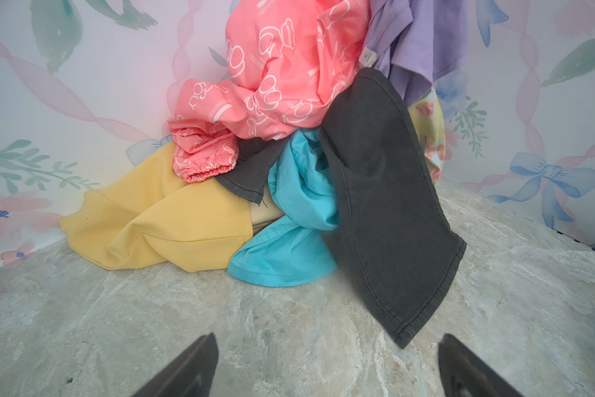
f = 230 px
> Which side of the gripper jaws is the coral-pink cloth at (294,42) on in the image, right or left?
left
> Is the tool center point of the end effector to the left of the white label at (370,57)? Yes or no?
yes
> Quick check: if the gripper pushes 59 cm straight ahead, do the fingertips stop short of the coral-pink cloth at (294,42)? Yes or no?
no
